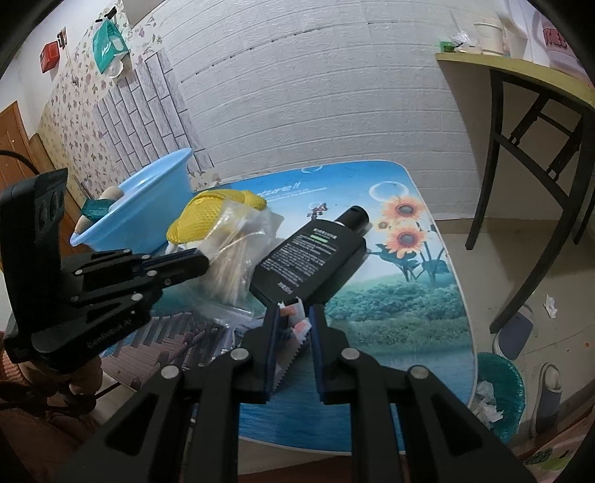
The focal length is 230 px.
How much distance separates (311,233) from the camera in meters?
0.19

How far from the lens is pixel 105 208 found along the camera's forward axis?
240 mm

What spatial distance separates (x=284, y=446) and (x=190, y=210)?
0.720 feet

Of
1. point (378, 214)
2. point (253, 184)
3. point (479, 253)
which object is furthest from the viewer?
point (479, 253)

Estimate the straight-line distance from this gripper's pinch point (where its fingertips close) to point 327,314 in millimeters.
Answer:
37

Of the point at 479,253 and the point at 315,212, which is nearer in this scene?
the point at 315,212

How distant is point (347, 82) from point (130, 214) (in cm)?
67.6

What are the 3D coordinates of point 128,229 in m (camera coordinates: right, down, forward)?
(-0.214, -0.027, 0.234)

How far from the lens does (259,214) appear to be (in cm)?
19.6

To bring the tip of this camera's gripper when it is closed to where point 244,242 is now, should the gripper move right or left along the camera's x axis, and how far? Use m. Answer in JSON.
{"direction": "left", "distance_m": 0.042}

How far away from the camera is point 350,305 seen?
0.518ft

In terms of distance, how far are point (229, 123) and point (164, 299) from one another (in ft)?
2.41

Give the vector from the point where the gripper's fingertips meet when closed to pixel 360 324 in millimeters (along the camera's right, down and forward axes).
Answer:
(43, 14, 15)

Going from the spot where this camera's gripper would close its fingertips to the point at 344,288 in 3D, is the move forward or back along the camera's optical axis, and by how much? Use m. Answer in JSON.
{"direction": "forward", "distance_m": 0.041}

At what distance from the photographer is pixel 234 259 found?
0.18 m

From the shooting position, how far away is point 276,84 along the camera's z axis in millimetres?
591

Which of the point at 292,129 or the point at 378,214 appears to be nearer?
the point at 378,214

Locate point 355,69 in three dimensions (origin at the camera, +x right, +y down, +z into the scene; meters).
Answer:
(0.181, -0.545, 0.506)

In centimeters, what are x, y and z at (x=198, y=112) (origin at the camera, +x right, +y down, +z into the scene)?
(-37.0, -52.8, 69.6)

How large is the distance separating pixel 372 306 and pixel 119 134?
4.273 ft

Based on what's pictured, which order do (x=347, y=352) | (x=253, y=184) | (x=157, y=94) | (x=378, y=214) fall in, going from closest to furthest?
1. (x=347, y=352)
2. (x=378, y=214)
3. (x=253, y=184)
4. (x=157, y=94)

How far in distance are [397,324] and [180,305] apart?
0.629 ft

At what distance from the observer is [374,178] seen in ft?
0.92

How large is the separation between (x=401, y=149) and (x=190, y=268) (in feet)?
2.49

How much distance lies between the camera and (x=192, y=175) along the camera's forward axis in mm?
933

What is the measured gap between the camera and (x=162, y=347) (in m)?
0.17

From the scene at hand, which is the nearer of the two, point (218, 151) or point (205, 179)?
point (218, 151)
